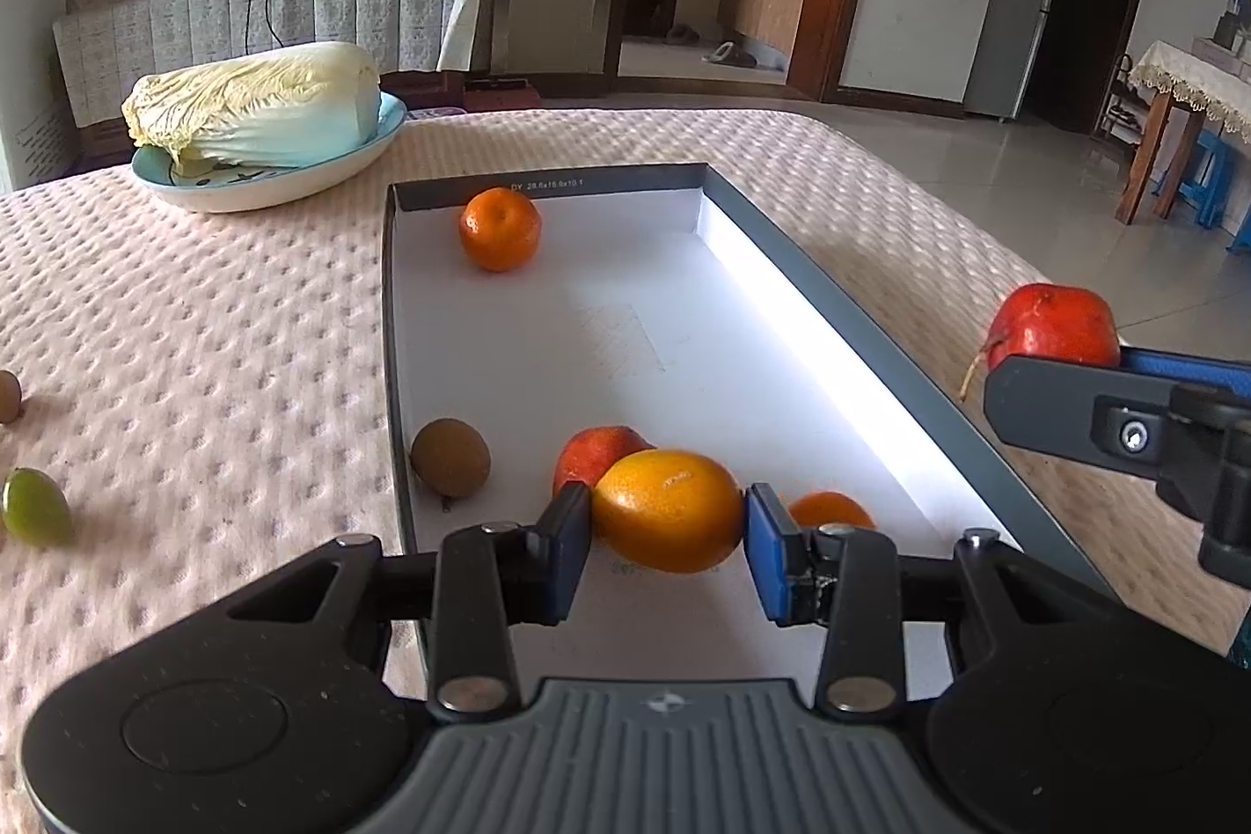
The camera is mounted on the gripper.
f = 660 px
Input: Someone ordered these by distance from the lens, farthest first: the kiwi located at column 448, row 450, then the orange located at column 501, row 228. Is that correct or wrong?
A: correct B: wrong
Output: B: wrong
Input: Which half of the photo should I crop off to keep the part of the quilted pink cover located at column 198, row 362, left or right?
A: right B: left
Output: A: right
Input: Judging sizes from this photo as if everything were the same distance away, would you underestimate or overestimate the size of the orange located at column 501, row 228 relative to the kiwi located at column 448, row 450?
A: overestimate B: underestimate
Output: B: underestimate
